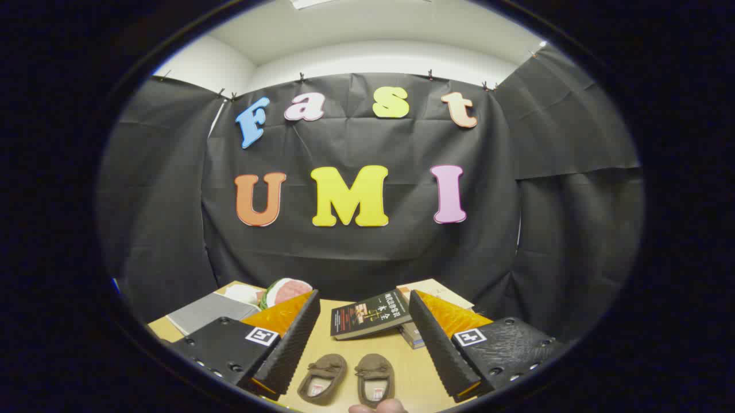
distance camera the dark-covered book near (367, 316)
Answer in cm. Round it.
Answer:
around 48 cm
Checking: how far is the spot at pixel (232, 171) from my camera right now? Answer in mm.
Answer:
around 851 mm
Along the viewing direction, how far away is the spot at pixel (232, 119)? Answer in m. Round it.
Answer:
around 0.85 m
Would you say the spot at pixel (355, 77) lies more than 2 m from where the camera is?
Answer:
nope
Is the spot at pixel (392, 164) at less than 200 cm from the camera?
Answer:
yep
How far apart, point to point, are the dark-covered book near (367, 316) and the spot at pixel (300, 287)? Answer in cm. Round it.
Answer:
around 30 cm
